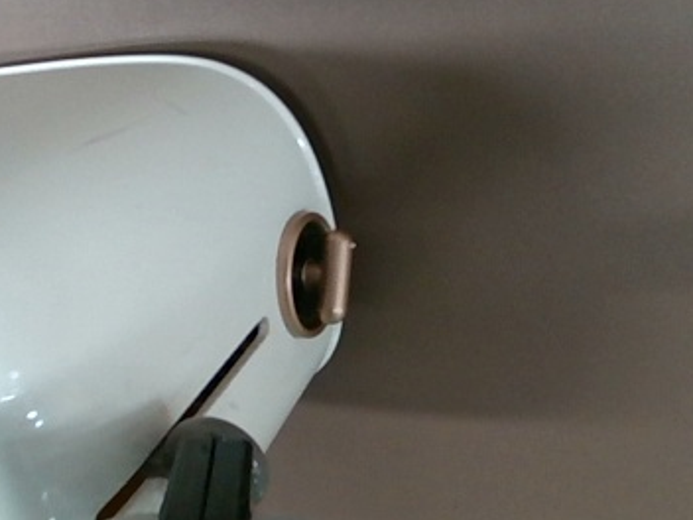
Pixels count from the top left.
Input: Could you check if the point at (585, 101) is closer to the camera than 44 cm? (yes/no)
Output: Yes.
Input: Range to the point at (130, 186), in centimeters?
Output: 18.4 cm.
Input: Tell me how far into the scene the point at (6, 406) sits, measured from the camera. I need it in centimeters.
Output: 13.8 cm.
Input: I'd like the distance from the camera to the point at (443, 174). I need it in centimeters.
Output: 25.4 cm.
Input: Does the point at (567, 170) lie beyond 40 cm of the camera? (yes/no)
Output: No.
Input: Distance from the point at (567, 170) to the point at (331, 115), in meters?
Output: 0.078 m.
